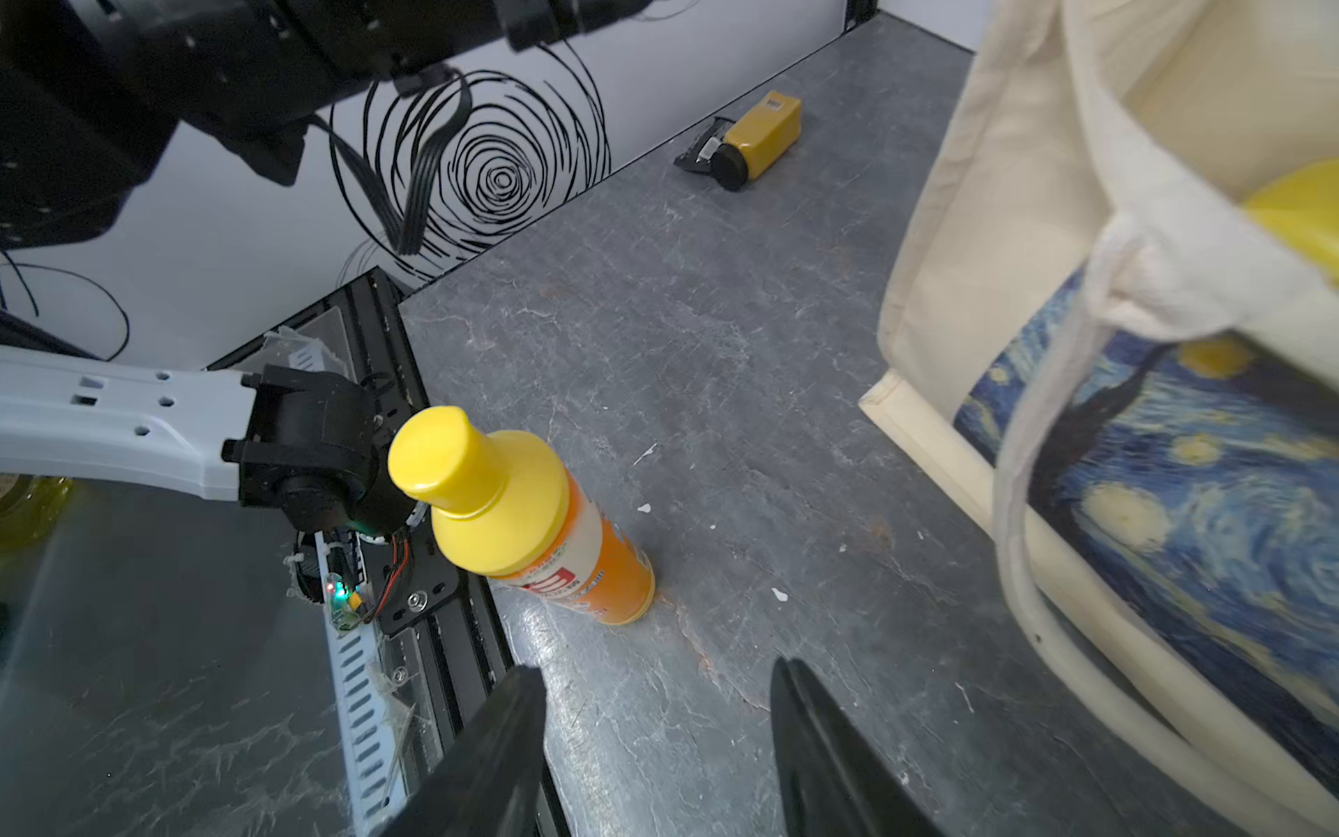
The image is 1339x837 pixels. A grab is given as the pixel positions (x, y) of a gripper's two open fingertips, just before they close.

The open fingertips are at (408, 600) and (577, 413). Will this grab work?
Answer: Yes

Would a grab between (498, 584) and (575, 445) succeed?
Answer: No

